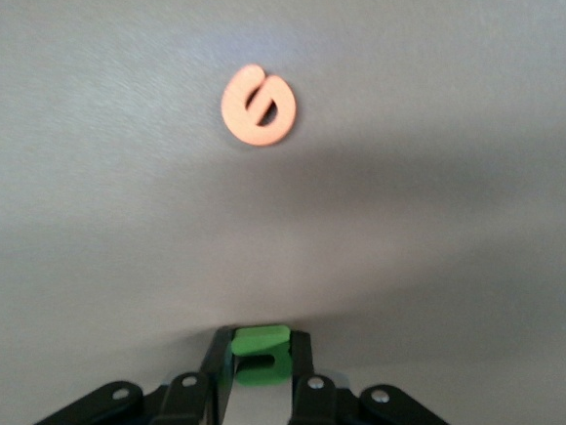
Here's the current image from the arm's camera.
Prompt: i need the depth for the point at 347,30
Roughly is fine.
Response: 0.13 m

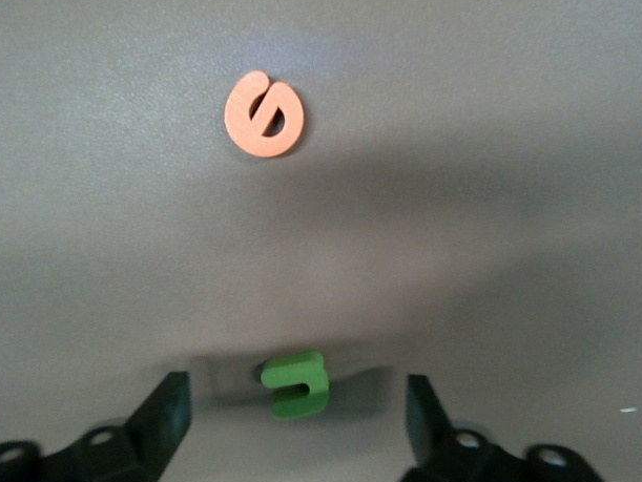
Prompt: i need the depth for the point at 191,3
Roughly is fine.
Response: 0.13 m

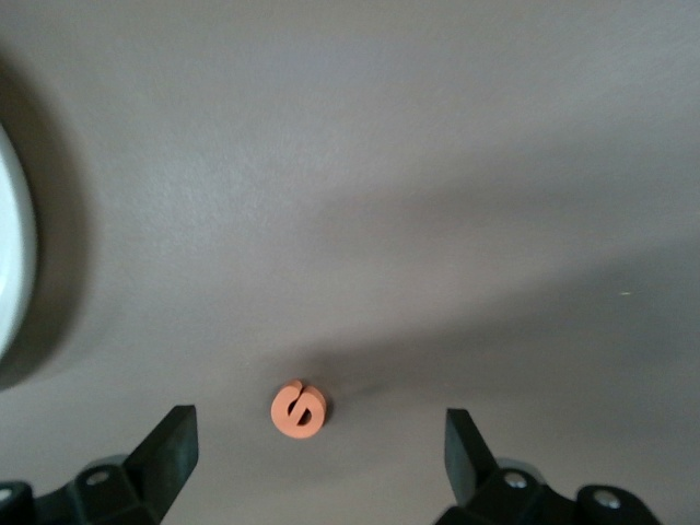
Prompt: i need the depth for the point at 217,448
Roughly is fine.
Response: 0.21 m

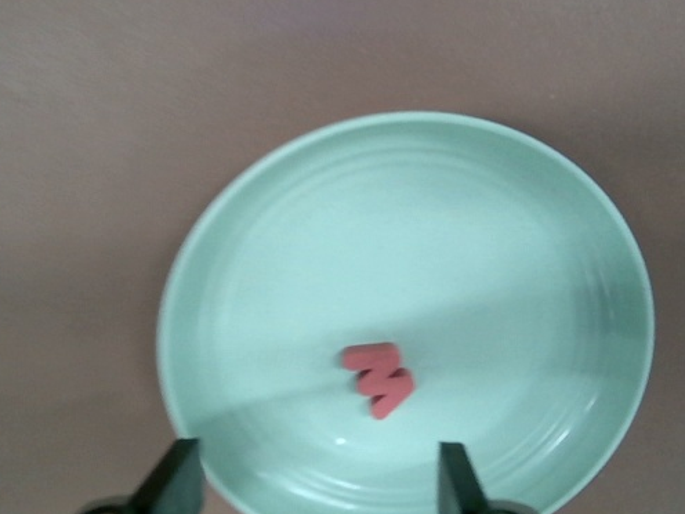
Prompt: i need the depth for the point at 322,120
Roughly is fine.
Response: 0.21 m

